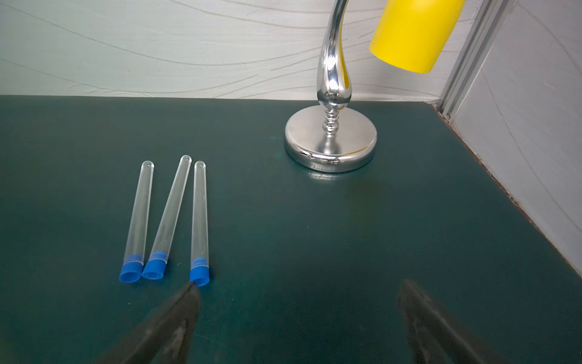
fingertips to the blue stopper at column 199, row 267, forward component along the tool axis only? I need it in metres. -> 0.071 metres.
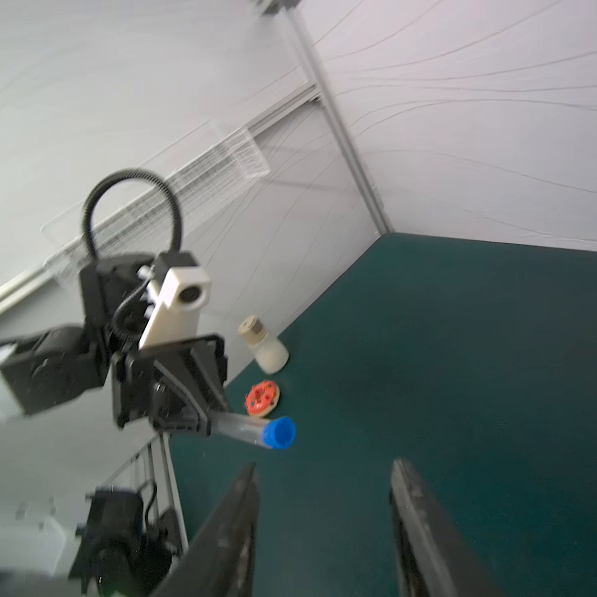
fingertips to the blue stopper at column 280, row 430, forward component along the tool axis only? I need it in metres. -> 0.086 metres.
